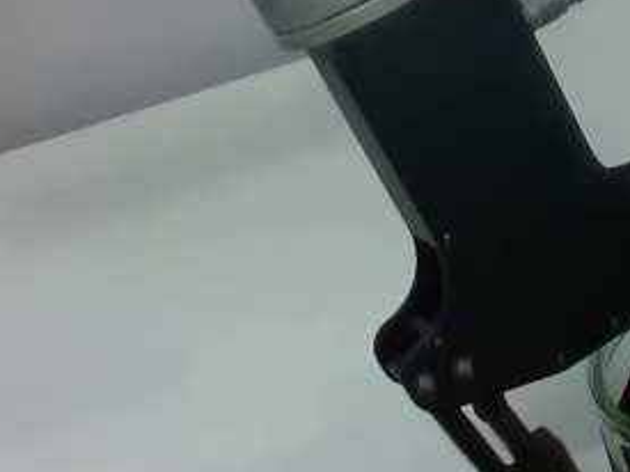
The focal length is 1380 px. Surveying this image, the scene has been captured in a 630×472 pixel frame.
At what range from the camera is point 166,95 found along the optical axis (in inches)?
27.97

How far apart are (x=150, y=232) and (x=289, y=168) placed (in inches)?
2.53

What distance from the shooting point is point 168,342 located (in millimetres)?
507

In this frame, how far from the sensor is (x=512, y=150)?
0.283 metres

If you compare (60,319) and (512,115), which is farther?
(60,319)

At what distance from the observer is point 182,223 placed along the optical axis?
578 millimetres

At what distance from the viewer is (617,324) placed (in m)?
0.303

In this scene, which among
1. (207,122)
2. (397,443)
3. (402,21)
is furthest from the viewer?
(207,122)

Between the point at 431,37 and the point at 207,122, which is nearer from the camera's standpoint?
the point at 431,37

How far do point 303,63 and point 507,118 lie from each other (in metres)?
0.401

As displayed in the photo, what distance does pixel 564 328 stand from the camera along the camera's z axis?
301mm

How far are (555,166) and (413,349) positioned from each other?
54 millimetres

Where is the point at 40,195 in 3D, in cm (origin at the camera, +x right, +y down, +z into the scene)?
(-12.3, -1.8, 63.7)

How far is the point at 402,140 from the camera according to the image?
282mm

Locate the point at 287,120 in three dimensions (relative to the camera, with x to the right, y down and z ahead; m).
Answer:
(-0.012, -0.052, 0.628)

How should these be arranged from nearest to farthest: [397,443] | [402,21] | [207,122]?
1. [402,21]
2. [397,443]
3. [207,122]

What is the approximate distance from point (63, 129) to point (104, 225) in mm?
135

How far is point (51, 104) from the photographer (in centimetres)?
70.8

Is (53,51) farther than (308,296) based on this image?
Yes

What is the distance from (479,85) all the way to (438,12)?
0.058 ft

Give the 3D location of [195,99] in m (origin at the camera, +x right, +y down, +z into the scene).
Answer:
(-0.057, -0.065, 0.676)

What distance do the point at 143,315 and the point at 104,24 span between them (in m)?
0.213

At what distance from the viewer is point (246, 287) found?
0.522 metres
